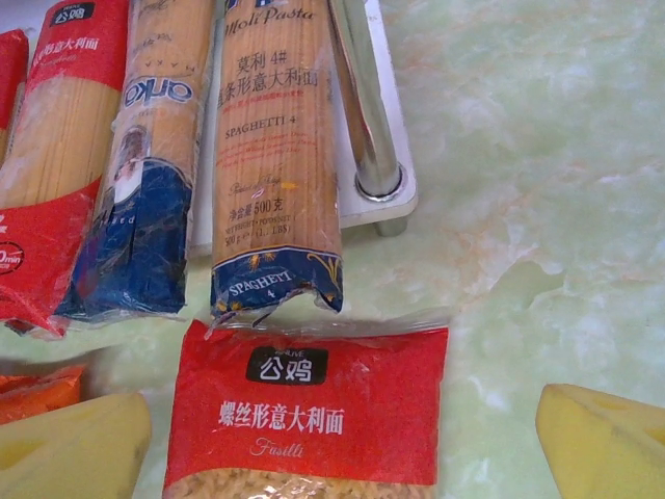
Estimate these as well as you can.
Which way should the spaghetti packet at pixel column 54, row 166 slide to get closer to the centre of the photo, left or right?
right
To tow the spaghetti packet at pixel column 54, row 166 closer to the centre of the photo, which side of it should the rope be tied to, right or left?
right
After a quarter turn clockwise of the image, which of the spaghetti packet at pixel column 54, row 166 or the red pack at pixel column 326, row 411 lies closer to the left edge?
the red pack
